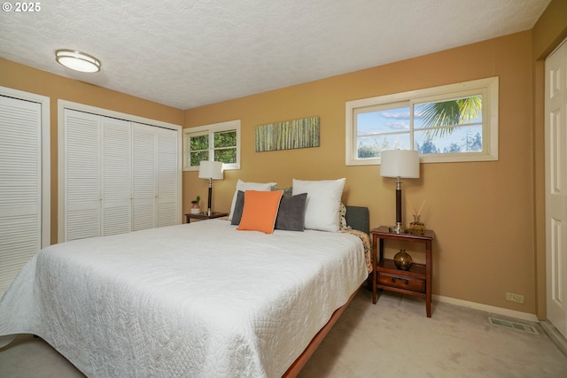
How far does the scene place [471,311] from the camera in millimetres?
2229

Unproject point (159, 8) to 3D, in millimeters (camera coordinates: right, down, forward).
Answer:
(-942, -1377, 1853)

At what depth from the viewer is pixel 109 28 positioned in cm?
210

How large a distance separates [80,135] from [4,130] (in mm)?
663

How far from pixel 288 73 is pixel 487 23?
6.18 ft

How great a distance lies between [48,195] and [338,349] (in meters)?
3.55

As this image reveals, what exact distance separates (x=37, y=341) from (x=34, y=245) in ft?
5.19

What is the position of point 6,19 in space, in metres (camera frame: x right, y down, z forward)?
(-2.26, -1.39, 1.98)

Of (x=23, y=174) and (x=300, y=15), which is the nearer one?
(x=300, y=15)

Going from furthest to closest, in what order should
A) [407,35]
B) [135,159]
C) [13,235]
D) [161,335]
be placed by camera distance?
1. [135,159]
2. [13,235]
3. [407,35]
4. [161,335]

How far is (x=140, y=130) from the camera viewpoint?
12.6ft

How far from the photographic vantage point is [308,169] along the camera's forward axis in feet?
10.5

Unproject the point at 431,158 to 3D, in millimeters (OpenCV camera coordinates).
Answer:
(1495, -312, 2449)

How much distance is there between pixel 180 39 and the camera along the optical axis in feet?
7.36

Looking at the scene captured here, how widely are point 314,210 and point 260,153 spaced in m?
1.49

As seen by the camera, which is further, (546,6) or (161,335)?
(546,6)

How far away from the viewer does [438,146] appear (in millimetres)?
2482

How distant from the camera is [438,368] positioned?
1.52 metres

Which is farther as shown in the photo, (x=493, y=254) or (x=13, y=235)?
(x=13, y=235)

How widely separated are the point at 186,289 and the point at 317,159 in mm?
2393

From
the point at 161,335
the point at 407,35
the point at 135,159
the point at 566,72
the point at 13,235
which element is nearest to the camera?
the point at 161,335

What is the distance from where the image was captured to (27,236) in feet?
9.04

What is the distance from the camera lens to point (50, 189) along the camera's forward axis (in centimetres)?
291
